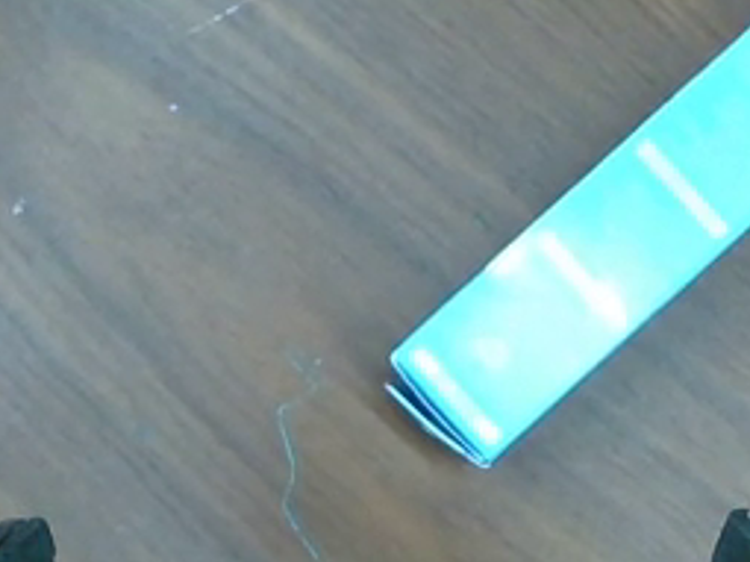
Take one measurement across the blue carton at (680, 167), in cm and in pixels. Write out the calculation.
Physical size ≈ 3.2 cm
Endpoints: (641, 125), (740, 233)
Size in the image = √((740 − 641)² + (233 − 125)²) = 147 px
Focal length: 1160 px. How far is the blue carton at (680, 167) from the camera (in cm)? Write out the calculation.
Depth = focal length × physical size ÷ size in the image = 1160 × 3.2 ÷ 147 = 25.3 cm
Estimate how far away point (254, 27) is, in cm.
29.3
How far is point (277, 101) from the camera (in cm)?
29.3
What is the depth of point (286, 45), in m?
0.293
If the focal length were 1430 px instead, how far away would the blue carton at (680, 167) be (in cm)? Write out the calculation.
Depth = focal length × physical size ÷ size in the image = 1430 × 3.2 ÷ 147 = 31.1 cm
